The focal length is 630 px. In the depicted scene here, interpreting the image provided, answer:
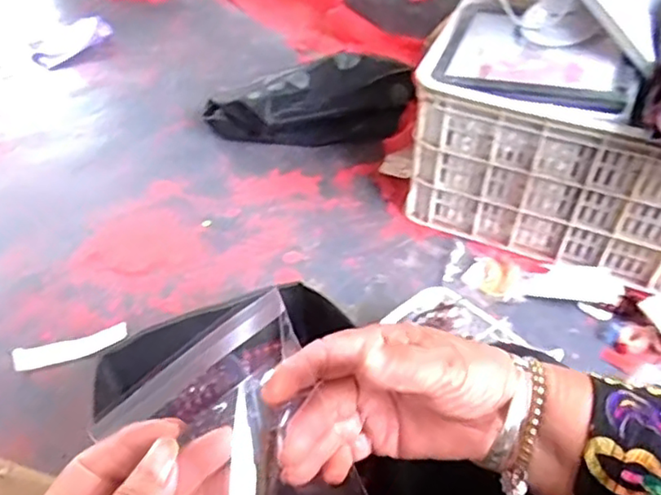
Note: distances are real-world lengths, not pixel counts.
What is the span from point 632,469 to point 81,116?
1.43 m

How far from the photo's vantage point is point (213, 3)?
75.54 inches

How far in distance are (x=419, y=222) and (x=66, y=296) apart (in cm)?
65.4

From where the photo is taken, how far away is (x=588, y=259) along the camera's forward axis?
110.6 cm

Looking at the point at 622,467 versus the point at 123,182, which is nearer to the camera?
the point at 622,467

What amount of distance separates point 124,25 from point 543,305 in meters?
1.43

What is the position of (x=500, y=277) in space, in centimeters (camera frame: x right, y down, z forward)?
(29.1, 5.1, 110.2)

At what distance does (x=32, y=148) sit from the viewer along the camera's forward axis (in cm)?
139.0

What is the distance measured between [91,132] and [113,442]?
1.30 m

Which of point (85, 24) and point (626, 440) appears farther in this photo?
point (85, 24)

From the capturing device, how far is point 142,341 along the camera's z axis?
0.81 m

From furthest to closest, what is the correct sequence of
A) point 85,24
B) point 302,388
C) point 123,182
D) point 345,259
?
point 85,24 > point 123,182 > point 345,259 > point 302,388

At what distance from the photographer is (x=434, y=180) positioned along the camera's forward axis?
1.13 m

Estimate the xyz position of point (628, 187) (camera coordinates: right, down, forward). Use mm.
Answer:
(450, -90, 975)

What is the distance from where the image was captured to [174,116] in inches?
58.22

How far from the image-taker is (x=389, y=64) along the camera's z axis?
4.699 ft

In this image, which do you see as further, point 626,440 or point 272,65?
point 272,65

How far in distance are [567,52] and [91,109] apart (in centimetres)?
105.6

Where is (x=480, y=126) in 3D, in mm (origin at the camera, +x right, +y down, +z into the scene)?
(237, -192, 1012)

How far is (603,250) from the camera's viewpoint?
108.1 centimetres

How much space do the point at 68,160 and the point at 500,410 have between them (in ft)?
4.18

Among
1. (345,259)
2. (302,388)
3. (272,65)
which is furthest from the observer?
(272,65)

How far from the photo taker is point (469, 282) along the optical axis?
1.10 metres
